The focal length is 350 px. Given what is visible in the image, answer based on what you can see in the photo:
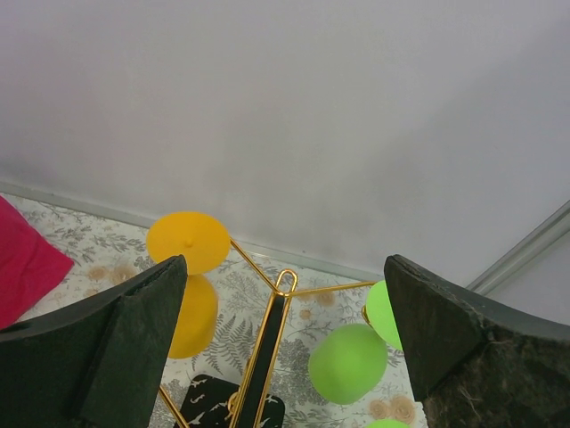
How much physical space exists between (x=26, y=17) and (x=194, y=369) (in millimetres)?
522

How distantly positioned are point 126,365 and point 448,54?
0.46 metres

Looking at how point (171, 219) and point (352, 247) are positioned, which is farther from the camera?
point (352, 247)

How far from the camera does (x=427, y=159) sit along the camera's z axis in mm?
518

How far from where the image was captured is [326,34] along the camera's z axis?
40.9cm

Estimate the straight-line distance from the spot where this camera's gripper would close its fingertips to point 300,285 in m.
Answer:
0.52

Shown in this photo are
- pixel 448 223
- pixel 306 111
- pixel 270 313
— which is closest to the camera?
pixel 270 313

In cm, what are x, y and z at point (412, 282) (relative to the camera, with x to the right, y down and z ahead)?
(4.2, 2.2, 11.7)

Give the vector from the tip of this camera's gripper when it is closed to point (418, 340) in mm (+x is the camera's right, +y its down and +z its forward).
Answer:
(43, 21, -36)

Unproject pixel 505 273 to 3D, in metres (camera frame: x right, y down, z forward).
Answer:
(0.407, 0.103, 0.647)

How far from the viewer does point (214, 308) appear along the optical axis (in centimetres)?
38.7

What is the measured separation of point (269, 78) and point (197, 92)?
105mm

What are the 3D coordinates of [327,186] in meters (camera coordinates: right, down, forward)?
(0.065, -0.052, 0.581)

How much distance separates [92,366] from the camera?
0.08 meters

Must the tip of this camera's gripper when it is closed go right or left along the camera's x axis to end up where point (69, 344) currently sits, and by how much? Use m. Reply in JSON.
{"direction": "left", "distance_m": 0.044}

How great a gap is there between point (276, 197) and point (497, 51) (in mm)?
373

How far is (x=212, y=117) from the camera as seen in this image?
509mm

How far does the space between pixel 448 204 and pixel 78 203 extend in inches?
26.71

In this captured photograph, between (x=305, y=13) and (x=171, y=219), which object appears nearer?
(x=171, y=219)

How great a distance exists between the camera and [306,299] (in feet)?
2.11

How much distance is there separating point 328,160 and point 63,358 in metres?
0.50

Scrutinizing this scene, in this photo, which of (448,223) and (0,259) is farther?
(448,223)

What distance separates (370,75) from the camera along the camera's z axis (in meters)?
0.44

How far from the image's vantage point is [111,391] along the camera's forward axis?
0.283 ft

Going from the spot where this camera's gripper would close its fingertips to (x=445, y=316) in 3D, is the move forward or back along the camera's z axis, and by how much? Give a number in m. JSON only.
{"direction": "back", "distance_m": 0.056}

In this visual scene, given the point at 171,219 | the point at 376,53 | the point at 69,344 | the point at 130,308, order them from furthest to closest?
the point at 376,53, the point at 171,219, the point at 130,308, the point at 69,344

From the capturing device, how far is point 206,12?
0.41 metres
